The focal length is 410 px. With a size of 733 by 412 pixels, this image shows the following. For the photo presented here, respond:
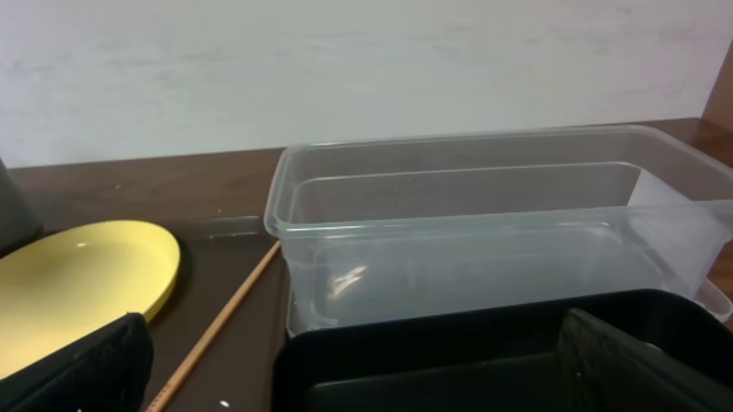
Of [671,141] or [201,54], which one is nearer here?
[671,141]

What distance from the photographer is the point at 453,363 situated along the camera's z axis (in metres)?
0.28

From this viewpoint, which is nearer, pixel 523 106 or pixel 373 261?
pixel 373 261

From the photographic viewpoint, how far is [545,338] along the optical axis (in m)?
0.28

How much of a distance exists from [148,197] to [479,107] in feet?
1.52

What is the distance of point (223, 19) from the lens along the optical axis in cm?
51.2

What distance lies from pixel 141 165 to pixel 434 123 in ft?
1.40

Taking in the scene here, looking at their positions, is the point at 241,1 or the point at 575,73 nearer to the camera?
the point at 241,1

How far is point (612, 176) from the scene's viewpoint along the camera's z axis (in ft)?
1.23

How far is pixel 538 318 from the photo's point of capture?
275 millimetres

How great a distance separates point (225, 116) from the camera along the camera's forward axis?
577 mm

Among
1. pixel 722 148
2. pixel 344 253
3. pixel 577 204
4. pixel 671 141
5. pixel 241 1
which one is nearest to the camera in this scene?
pixel 344 253

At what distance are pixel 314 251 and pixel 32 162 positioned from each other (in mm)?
579

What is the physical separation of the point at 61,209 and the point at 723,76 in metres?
0.91

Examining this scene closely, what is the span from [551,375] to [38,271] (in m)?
0.44

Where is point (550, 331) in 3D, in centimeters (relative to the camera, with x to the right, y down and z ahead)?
(12.1, 8.3, 28.0)

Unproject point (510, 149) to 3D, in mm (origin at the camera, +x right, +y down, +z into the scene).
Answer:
(125, -49, 363)

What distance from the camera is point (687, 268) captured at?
301 millimetres

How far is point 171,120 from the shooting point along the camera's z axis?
0.57 m

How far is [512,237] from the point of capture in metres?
0.26

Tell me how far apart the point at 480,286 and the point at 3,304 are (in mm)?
394

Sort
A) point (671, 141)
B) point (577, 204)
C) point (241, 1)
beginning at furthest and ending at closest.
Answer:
1. point (241, 1)
2. point (577, 204)
3. point (671, 141)

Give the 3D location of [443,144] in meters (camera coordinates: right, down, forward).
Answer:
(0.065, -0.053, 0.357)
